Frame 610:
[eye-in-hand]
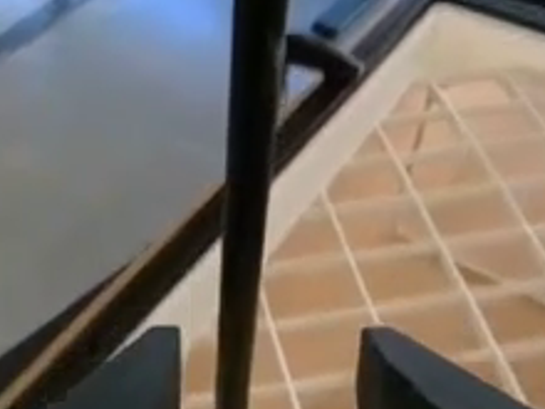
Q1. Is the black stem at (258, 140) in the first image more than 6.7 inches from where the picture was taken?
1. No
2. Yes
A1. 1. No

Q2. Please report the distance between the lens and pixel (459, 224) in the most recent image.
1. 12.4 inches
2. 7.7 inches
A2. 1. 12.4 inches

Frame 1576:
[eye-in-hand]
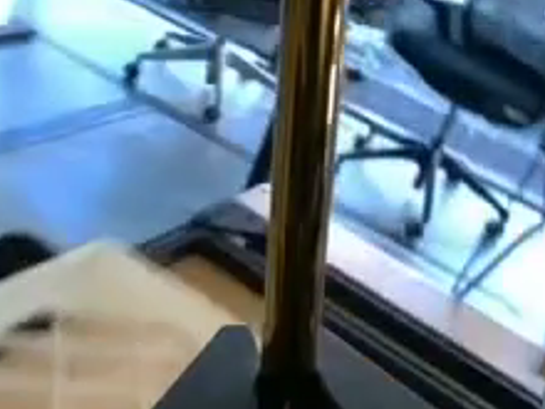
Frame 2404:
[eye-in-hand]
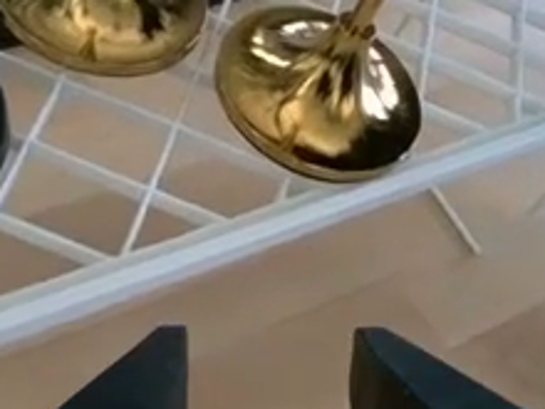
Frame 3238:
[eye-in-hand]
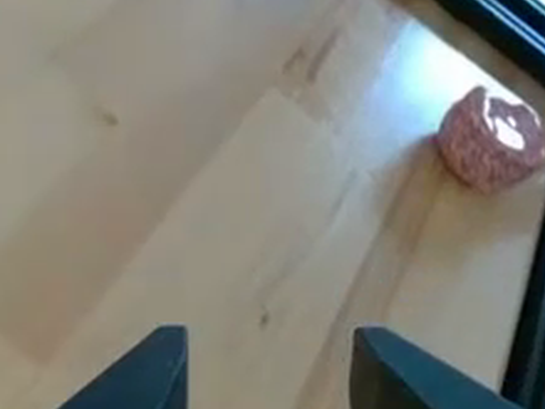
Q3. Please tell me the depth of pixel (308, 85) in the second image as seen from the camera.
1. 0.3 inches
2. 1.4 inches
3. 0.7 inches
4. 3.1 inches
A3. 4. 3.1 inches

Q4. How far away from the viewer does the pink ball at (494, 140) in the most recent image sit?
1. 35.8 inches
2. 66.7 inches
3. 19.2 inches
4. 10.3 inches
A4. 3. 19.2 inches

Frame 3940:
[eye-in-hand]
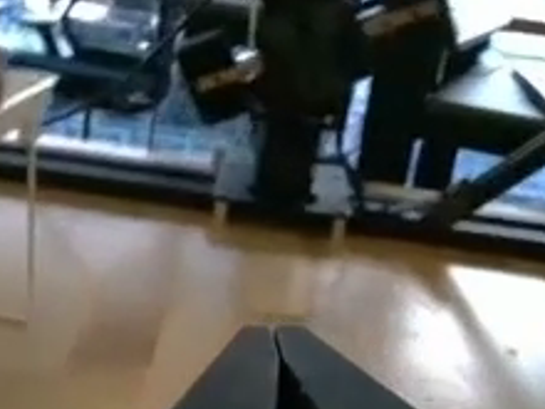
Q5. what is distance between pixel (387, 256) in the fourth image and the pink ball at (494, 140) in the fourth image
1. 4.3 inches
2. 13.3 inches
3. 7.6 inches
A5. 1. 4.3 inches

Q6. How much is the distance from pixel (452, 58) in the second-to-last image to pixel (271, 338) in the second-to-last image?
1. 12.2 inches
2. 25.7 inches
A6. 1. 12.2 inches

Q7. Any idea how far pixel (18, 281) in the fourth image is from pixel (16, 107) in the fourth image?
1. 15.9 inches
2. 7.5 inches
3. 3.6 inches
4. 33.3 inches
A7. 3. 3.6 inches

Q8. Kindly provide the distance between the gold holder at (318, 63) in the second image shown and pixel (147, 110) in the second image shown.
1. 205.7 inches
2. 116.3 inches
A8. 2. 116.3 inches

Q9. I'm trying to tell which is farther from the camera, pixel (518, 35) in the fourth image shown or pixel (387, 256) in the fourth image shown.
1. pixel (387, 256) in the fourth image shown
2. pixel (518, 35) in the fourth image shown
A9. 2. pixel (518, 35) in the fourth image shown

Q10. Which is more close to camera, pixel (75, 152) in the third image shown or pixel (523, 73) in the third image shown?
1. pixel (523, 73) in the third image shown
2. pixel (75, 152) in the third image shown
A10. 1. pixel (523, 73) in the third image shown

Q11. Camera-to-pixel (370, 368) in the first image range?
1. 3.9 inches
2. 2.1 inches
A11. 1. 3.9 inches

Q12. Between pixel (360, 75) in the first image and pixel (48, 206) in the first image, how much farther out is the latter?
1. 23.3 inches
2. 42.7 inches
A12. 2. 42.7 inches

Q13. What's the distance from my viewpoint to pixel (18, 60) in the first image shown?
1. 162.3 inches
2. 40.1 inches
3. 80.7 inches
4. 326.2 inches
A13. 3. 80.7 inches

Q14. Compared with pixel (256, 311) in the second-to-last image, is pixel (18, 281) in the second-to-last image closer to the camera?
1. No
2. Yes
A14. 2. Yes

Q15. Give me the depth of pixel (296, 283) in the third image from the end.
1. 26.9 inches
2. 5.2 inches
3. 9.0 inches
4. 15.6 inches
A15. 4. 15.6 inches

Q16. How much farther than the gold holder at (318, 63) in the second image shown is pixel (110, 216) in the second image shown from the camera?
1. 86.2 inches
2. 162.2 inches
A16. 1. 86.2 inches

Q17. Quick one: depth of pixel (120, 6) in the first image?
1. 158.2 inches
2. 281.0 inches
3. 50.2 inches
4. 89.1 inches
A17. 4. 89.1 inches

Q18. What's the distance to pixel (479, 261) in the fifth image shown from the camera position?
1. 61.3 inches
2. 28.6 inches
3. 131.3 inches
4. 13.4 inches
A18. 2. 28.6 inches

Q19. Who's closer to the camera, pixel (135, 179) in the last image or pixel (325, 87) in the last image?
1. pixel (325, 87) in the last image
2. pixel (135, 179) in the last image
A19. 1. pixel (325, 87) in the last image

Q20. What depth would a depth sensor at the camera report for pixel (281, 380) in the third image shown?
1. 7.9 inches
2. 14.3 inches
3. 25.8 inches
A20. 2. 14.3 inches

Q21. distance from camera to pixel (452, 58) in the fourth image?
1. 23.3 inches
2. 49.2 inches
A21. 1. 23.3 inches

